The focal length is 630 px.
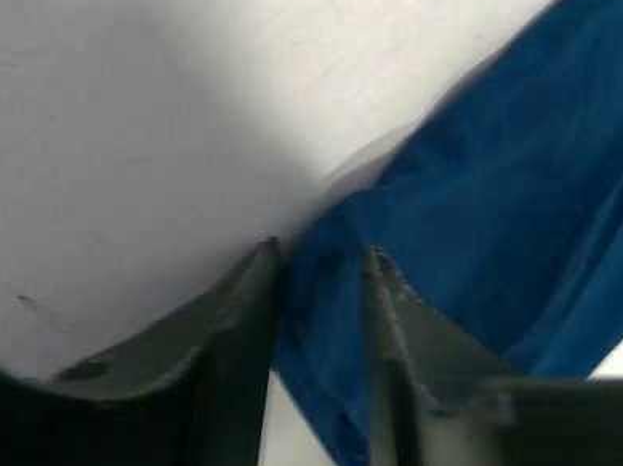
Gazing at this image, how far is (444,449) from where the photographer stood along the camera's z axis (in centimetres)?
4.7

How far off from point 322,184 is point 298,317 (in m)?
0.04

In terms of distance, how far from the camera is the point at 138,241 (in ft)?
0.43

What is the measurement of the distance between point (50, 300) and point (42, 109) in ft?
0.13

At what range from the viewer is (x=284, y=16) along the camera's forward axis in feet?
0.42

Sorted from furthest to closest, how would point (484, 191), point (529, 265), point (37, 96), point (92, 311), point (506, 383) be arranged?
1. point (529, 265)
2. point (484, 191)
3. point (92, 311)
4. point (37, 96)
5. point (506, 383)

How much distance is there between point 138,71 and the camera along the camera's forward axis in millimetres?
114

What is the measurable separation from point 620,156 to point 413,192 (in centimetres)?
12.2

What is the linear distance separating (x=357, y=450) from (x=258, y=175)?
4.71 inches

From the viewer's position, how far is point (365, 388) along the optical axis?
0.20 m

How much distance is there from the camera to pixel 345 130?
0.503ft

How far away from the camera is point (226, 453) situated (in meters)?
0.10

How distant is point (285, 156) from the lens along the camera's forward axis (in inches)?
5.71

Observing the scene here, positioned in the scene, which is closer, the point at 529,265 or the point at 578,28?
the point at 578,28

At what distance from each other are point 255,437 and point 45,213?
58mm

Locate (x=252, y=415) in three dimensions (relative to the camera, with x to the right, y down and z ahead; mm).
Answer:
(-11, 33, 118)

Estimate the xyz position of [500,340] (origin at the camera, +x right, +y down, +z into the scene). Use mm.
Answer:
(71, 40, 236)

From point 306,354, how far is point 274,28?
9.3 centimetres

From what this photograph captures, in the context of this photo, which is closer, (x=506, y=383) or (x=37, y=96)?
(x=506, y=383)

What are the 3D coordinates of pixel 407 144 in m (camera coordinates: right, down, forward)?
(0.027, -0.024, 0.170)

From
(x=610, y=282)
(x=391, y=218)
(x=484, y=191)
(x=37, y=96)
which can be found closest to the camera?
(x=37, y=96)

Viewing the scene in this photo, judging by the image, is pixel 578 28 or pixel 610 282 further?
pixel 610 282

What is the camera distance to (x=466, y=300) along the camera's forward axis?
21.7cm
